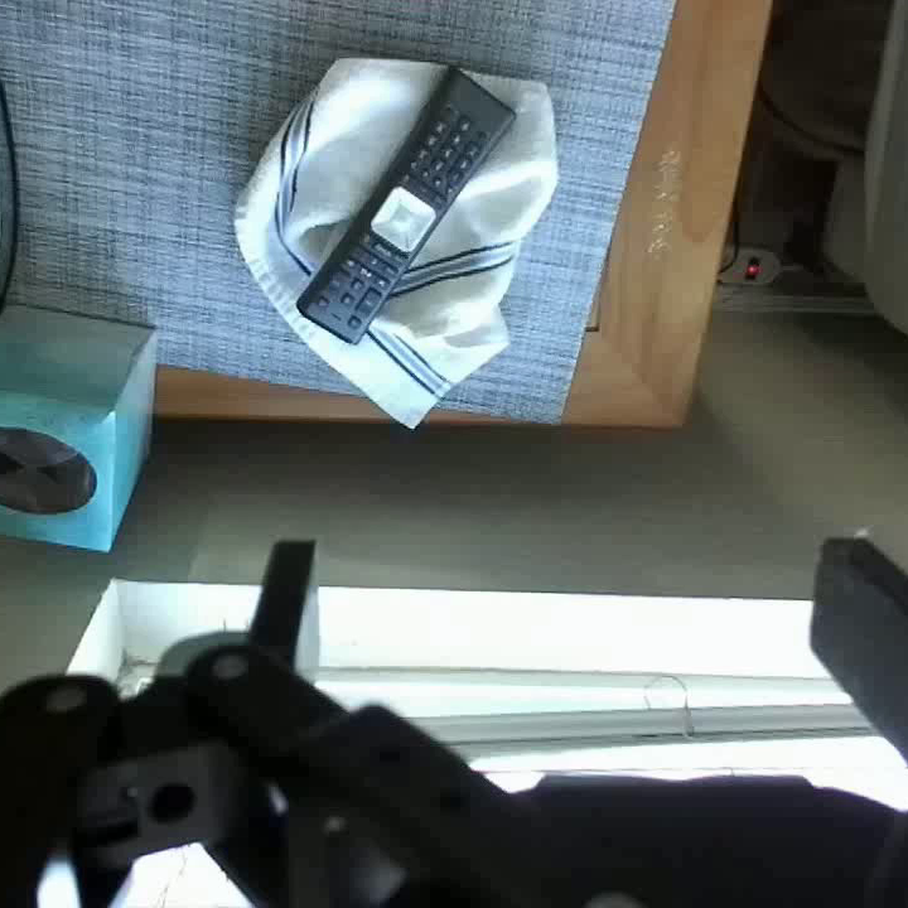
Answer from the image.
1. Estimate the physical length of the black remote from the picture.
185 millimeters
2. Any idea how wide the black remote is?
46 millimeters
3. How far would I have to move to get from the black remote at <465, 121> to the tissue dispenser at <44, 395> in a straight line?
317 millimeters
